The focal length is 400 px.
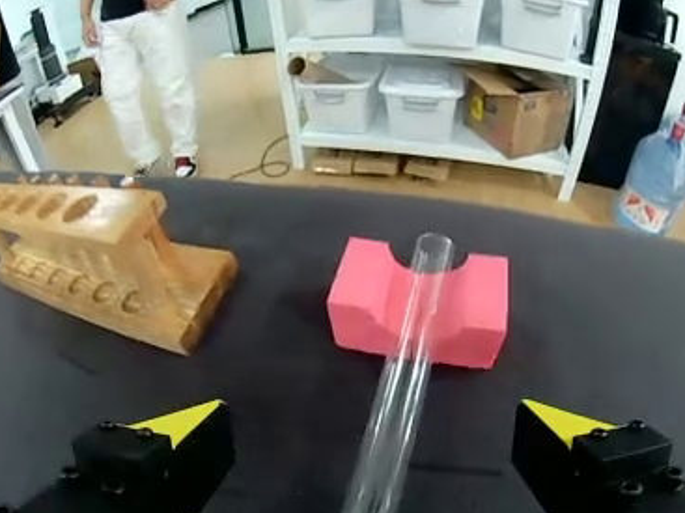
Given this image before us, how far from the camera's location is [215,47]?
131.93 inches

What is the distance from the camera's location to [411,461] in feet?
0.500

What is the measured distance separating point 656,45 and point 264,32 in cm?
309.8

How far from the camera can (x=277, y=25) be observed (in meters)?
1.242

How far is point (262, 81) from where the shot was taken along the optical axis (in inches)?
102.32

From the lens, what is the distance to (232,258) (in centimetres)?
23.3

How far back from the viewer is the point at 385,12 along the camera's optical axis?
128.4 cm

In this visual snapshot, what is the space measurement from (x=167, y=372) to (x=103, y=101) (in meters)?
3.830

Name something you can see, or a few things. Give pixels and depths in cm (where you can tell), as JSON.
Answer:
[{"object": "pink block", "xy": [473, 314], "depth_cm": 15.9}, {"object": "test tube", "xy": [381, 452]}]

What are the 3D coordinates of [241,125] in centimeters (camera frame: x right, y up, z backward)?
(-58.2, 73.8, -210.9)

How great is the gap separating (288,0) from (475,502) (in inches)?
62.16

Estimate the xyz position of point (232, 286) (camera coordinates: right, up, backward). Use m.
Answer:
(-0.067, -0.018, -0.233)

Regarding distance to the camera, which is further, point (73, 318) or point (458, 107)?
point (458, 107)

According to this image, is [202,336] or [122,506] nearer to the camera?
[122,506]

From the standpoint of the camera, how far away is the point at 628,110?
3.912ft

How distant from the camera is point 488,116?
1.357 m

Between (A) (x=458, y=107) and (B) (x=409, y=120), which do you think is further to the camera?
(A) (x=458, y=107)

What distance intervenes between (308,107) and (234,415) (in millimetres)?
1482
